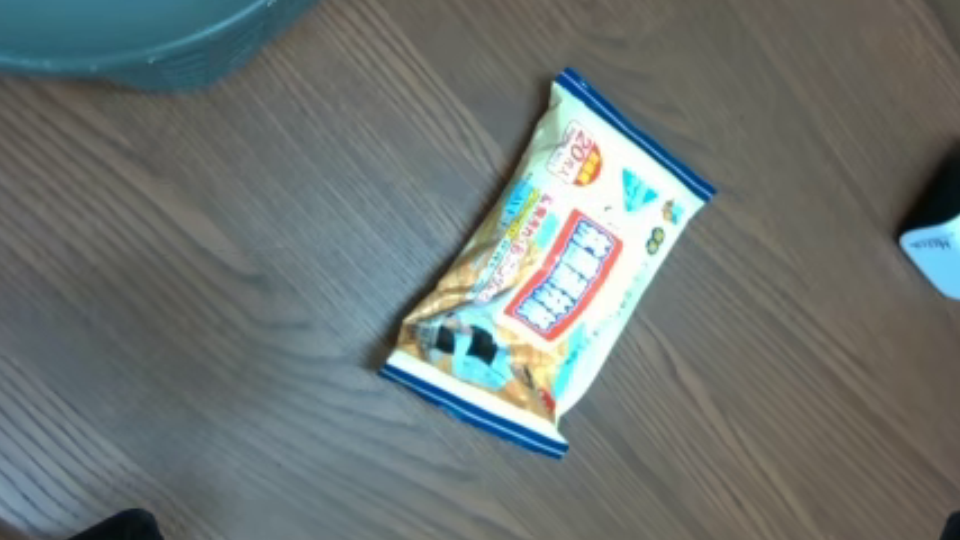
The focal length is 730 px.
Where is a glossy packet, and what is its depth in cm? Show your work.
Position in the image: (511, 334)
Opposite edges: (465, 420), (633, 127)
Apparent size = √((633 - 465)² + (420 - 127)²) = 338 px
True size ≈ 21.6 cm
Depth = focal length · true size / apparent size = 730 · 21.6 / 338 = 46.7 cm
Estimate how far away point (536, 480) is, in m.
0.490
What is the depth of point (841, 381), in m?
0.587
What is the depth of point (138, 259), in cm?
39.9
